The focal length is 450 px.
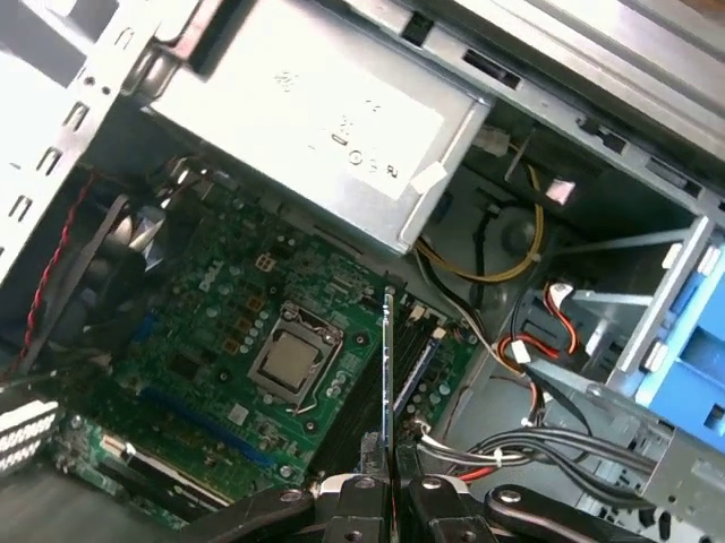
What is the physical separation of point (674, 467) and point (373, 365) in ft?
0.624

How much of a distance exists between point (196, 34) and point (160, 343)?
228 mm

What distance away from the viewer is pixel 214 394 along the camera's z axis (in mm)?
337

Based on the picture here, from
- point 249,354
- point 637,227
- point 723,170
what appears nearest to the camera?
point 723,170

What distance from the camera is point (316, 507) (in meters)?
0.102

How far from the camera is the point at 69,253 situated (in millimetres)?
193

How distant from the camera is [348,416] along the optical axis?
13.14 inches

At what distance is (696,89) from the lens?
0.630ft

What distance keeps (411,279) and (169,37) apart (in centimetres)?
22.7

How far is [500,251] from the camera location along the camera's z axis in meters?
0.352

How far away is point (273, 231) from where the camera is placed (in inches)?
13.36

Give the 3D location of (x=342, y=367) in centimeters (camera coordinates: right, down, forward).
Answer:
(-1.4, 6.8, 33.9)

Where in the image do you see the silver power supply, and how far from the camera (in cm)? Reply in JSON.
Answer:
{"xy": [330, 126], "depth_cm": 19.8}

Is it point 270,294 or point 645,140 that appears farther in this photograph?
point 270,294

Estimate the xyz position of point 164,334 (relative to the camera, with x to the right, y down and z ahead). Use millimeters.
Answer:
(-147, 43, 336)

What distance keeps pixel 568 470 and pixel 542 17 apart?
23.8cm

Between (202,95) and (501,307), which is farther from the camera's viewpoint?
(501,307)

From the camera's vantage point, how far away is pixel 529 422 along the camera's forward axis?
0.300m

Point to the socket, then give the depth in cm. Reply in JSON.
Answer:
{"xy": [292, 360], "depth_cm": 33.3}
